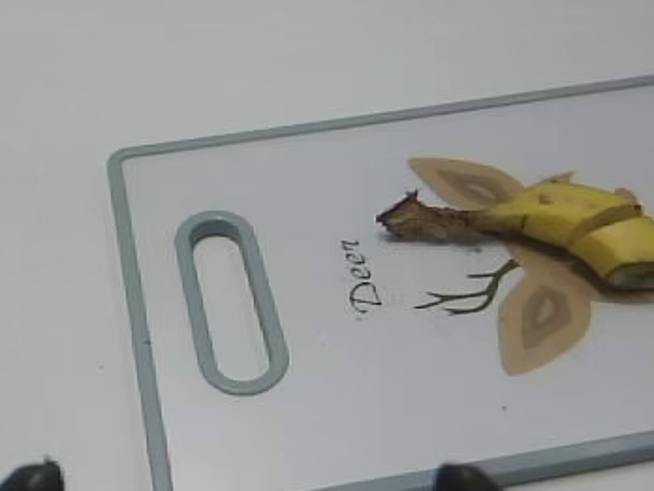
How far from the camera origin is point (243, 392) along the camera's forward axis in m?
0.40

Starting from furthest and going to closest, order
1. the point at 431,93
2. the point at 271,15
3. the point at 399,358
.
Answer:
1. the point at 271,15
2. the point at 431,93
3. the point at 399,358

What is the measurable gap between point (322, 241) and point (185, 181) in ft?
0.27

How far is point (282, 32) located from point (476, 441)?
30.0 centimetres

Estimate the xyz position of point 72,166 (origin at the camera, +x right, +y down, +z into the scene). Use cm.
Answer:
(-13.8, -4.3, 49.1)

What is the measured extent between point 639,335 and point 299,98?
0.742 feet

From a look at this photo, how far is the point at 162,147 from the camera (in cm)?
49.7

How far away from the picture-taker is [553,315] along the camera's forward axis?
437 mm

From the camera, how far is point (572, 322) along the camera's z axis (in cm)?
43.5

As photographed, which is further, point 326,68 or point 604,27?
point 604,27

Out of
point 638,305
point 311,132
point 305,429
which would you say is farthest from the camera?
point 311,132

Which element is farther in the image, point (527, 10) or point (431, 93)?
point (527, 10)

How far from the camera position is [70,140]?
1.655 feet

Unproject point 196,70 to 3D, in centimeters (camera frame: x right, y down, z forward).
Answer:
(-7.8, -10.5, 55.2)

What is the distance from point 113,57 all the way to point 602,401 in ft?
1.12

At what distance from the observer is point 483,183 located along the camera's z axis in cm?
49.4

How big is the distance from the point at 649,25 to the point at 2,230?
40.9 cm

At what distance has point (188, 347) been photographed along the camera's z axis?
1.350 ft

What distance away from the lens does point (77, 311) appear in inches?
16.73

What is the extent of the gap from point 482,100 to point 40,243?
0.848 feet

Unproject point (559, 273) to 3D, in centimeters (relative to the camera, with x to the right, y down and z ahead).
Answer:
(10.9, 1.4, 45.4)

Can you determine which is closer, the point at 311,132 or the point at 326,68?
the point at 311,132

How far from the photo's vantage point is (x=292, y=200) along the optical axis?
0.48 metres
